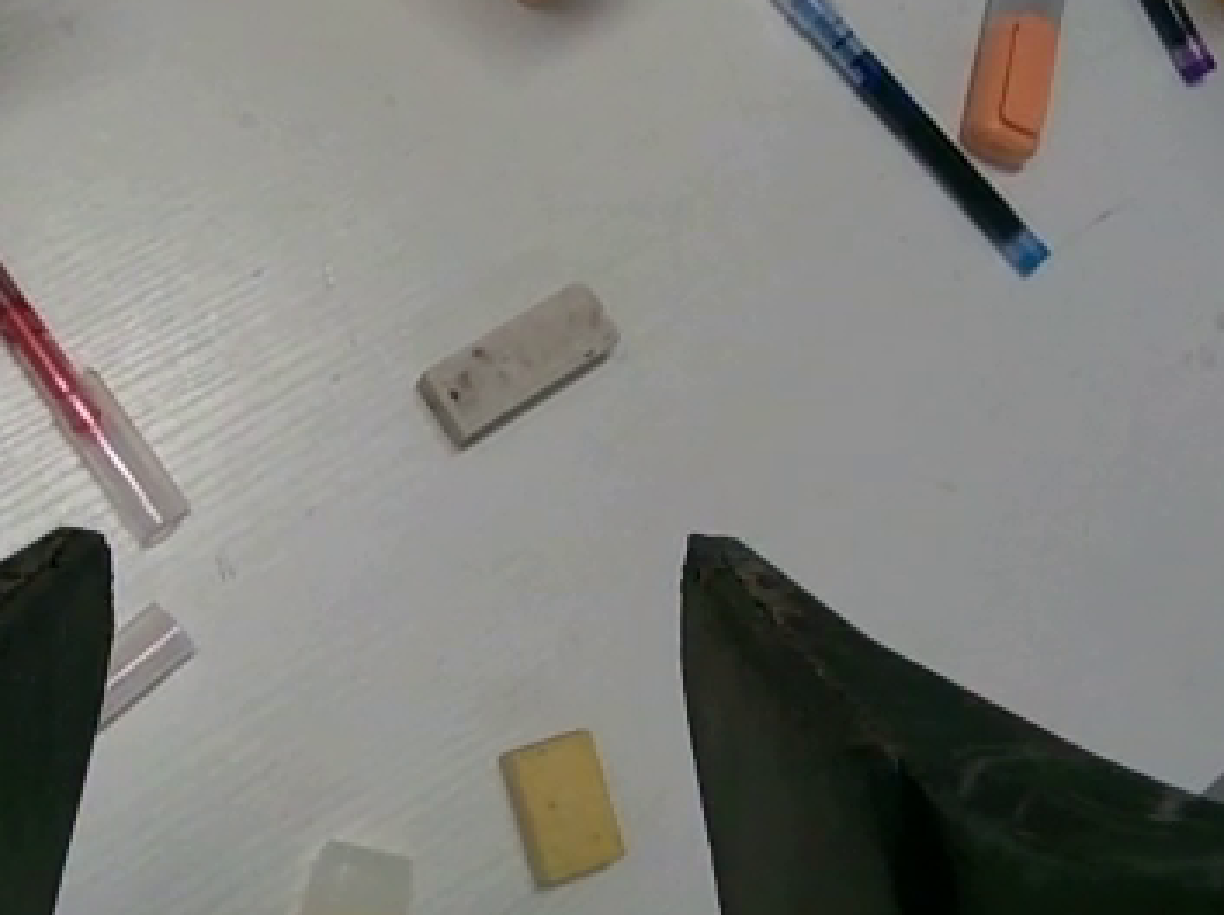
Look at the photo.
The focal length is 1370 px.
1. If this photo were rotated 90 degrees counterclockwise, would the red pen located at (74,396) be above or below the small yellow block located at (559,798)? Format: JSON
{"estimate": "below"}
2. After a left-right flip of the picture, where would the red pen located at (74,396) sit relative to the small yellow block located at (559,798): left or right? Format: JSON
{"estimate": "right"}
